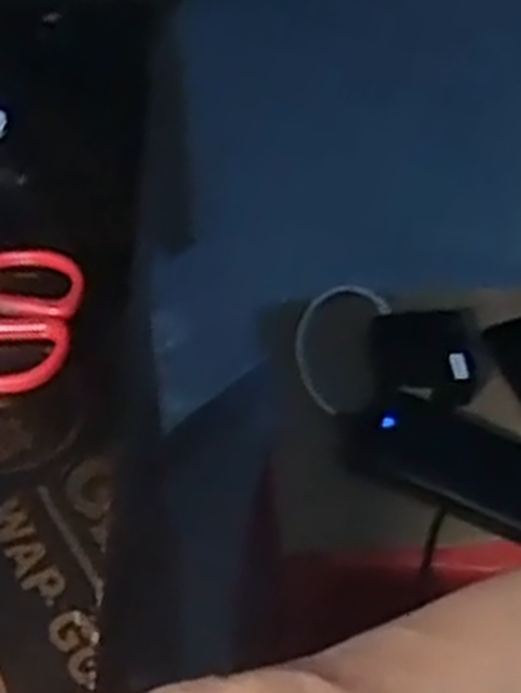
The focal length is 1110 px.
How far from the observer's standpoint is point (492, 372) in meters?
0.904

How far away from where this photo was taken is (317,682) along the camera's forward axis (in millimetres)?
362

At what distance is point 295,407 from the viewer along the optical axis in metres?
0.844

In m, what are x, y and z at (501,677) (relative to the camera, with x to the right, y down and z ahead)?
(0.084, 0.116, 0.383)

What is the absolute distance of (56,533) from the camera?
1.415 ft

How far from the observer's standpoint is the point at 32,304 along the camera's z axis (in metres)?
0.497

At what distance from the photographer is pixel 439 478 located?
82.9 cm

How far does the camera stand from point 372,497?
2.715ft

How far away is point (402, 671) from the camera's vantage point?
14.90 inches

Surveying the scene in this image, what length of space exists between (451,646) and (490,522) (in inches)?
16.94

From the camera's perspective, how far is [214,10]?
688mm

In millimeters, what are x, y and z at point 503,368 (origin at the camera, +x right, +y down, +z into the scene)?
(197, 19, 908)

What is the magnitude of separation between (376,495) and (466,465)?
0.073m

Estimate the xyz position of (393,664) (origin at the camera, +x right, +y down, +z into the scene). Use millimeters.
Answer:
(46, 110, 379)
